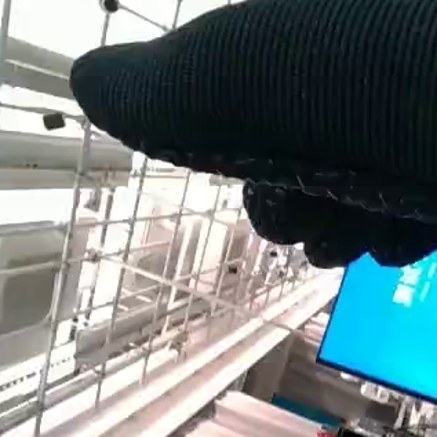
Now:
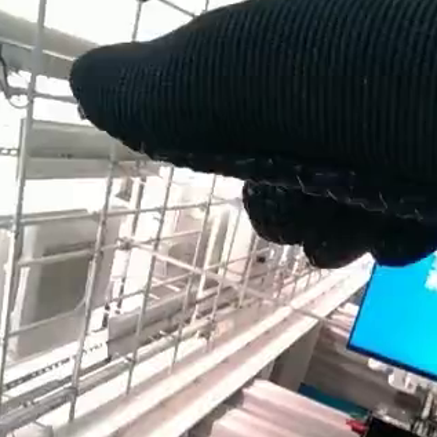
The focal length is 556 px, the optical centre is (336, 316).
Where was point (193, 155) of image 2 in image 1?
on the gripper
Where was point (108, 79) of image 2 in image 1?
on the gripper
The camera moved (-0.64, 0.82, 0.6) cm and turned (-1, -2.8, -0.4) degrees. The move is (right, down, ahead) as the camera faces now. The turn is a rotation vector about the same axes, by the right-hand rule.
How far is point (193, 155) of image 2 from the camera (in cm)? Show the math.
Match in image 1: it moves with the camera, so can't triangulate
Estimated depth ≈ 7.4 cm
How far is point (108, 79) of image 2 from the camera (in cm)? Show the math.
Match in image 1: it moves with the camera, so can't triangulate
Estimated depth ≈ 7.5 cm
